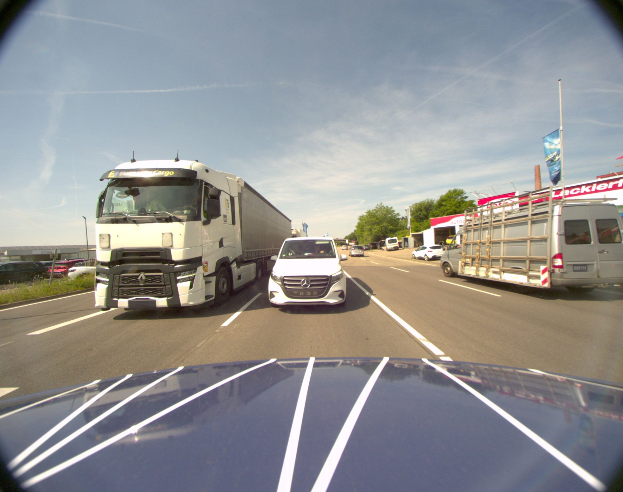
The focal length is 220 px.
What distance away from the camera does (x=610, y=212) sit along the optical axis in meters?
4.61

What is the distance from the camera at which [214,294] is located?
18.3 feet

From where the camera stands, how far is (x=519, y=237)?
6.47 m

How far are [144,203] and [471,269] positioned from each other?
1129cm

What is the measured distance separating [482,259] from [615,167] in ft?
66.8

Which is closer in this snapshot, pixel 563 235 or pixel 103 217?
pixel 103 217

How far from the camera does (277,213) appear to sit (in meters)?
13.8

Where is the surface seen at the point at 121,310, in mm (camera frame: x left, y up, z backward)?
(4066, -1318, -4664)

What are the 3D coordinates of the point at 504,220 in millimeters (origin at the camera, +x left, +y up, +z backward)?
(-6112, 883, -6974)

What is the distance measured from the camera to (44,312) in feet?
21.0

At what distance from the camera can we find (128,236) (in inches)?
184

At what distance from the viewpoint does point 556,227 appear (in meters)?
5.60

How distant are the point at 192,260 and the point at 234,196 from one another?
2892 mm

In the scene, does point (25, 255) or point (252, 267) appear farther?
point (25, 255)

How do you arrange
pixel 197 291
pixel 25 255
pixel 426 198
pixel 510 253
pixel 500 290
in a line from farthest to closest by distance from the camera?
pixel 426 198
pixel 25 255
pixel 500 290
pixel 510 253
pixel 197 291

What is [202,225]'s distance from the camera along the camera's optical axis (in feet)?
16.6

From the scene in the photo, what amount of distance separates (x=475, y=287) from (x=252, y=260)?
8.65 metres

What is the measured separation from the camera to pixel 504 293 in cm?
725

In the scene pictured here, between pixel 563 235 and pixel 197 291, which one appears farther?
pixel 563 235

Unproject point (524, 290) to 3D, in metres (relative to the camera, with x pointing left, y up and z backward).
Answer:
(-5.88, -1.17, -6.07)

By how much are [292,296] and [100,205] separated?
4795 millimetres

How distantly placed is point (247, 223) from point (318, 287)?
15.0 feet

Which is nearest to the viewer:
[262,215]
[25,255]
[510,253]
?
[510,253]
